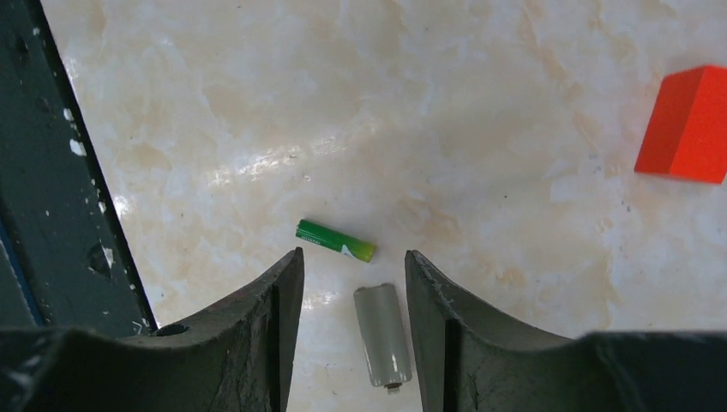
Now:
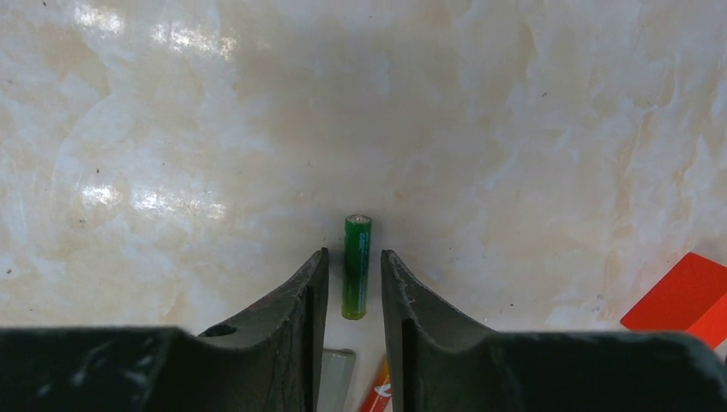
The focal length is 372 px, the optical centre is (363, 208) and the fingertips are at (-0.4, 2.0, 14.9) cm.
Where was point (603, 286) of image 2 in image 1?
[588, 145]
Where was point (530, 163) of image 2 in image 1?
[447, 80]
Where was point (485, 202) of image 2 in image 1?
[428, 124]
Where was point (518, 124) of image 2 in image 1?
[419, 59]
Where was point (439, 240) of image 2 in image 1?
[409, 169]
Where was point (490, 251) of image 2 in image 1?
[456, 159]
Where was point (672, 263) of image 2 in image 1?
[653, 95]
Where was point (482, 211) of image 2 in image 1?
[429, 132]
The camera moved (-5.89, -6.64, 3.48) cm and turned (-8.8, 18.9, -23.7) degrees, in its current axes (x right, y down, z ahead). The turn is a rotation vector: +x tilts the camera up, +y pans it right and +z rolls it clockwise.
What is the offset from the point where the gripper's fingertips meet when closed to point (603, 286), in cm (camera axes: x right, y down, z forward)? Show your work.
In image 1: (588, 145)
Lens distortion: small
Without the rotation = (588, 145) rotated by (8.8, -18.9, 23.7) degrees = (465, 161)
Parallax in x = 465 - 603 = -138 px
Pixels from centre = 465 - 363 = 102 px
Depth = (focal length * move right - pixels from centre * move ahead) / parallax = (372 * (-5.89) - 102 * 3.48) / (-138) = (-2191.08 - 354.96) / (-138) = -2546.04 / (-138) = 18.4 cm
Right of the camera = (x - centre x) * depth / focal length = (603 - 363) * 18.4 / 372 = 11.9 cm
Down from the camera = (y - centre y) * depth / focal length = (286 - 208) * 18.4 / 372 = 3.9 cm
From the fingertips = (right, down, depth) - fingertips = (11.9, 3.9, 18.4) - (-0.4, 2.0, 14.9) = (12.3, 1.9, 3.5) cm
If I closed now, would that point be between the fingertips? no
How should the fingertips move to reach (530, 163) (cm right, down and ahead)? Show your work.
In image 1: (447, 80)
Lens distortion: small
Without the rotation = (447, 80) rotated by (8.8, -18.9, 23.7) degrees = (384, 42)
Parallax in x = 384 - 530 = -146 px
Pixels from centre = 384 - 363 = 21 px
Depth = (focal length * move right - pixels from centre * move ahead) / parallax = (372 * (-5.89) - 21 * 3.48) / (-146) = (-2191.08 - 73.08) / (-146) = -2264.16 / (-146) = 15.5 cm
Right of the camera = (x - centre x) * depth / focal length = (530 - 363) * 15.5 / 372 = 7.0 cm
Down from the camera = (y - centre y) * depth / focal length = (163 - 208) * 15.5 / 372 = -1.9 cm
From the fingertips = (right, down, depth) - fingertips = (7.0, -1.9, 15.5) - (-0.4, 2.0, 14.9) = (7.4, -3.9, 0.6) cm
If I closed now, would that point be between the fingertips? no
